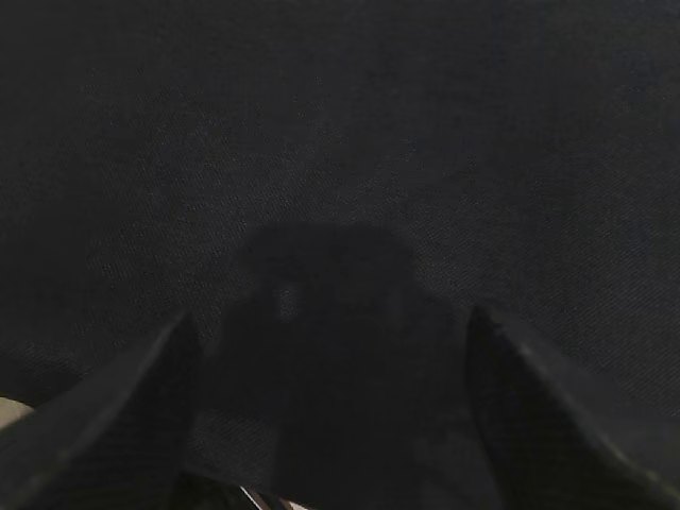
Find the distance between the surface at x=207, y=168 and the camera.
0.260 metres

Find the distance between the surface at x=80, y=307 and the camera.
0.243 metres

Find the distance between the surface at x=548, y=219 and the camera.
0.252 metres

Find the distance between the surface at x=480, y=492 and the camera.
0.213 metres

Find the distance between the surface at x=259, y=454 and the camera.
0.219 metres

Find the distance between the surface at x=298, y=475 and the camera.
0.216 metres

